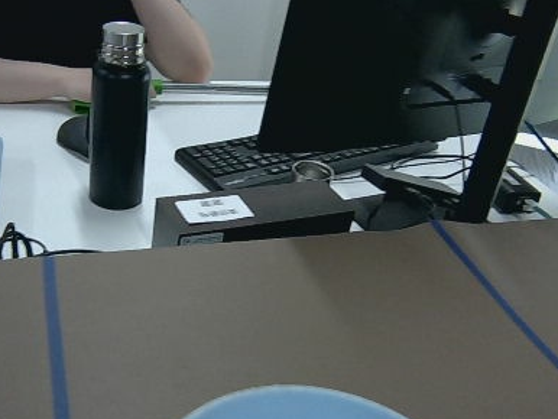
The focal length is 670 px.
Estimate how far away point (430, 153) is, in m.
1.13
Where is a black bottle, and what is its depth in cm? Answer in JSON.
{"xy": [119, 71], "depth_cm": 77.3}
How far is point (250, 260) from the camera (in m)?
0.62
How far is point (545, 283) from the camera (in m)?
0.65
